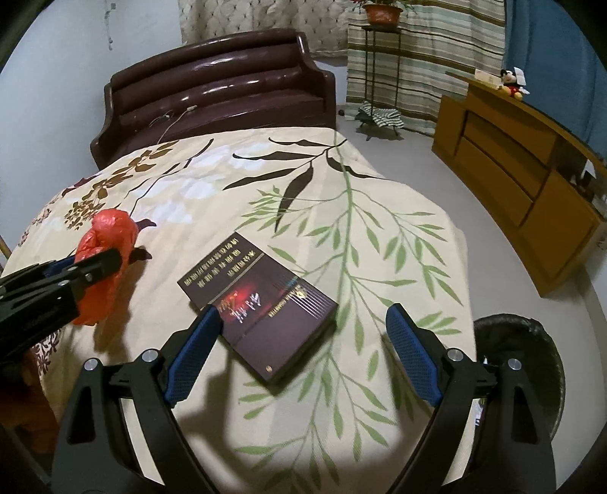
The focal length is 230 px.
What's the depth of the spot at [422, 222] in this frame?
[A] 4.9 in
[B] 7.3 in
[B]
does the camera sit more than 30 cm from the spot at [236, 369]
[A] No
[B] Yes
[A]
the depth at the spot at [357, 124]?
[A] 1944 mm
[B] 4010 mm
[A]
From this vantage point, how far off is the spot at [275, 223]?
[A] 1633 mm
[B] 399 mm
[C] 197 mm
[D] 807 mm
[C]
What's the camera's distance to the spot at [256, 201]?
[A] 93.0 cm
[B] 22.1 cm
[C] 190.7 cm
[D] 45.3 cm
[B]
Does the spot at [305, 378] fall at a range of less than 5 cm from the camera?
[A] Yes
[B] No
[B]
